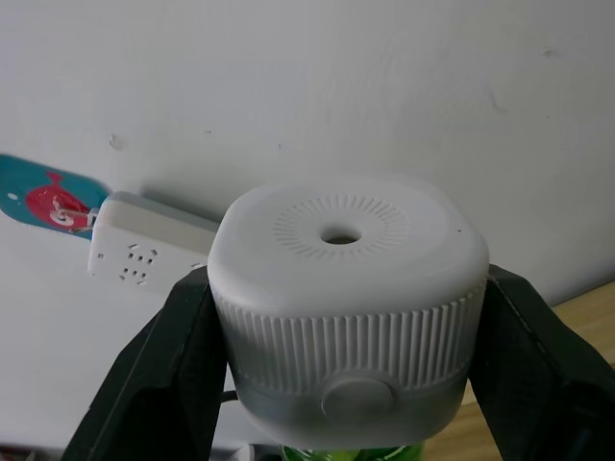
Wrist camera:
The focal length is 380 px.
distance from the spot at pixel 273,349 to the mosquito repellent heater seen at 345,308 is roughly 0.6 inches
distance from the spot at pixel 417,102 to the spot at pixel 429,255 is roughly 6.1 inches
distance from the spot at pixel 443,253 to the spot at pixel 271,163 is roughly 6.9 inches
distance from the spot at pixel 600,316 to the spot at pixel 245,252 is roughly 12.7 inches
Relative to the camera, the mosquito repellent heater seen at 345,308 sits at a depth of 2.5 inches.
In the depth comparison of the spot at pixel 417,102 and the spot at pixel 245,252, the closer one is the spot at pixel 245,252.
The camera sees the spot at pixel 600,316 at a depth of 11.2 inches.
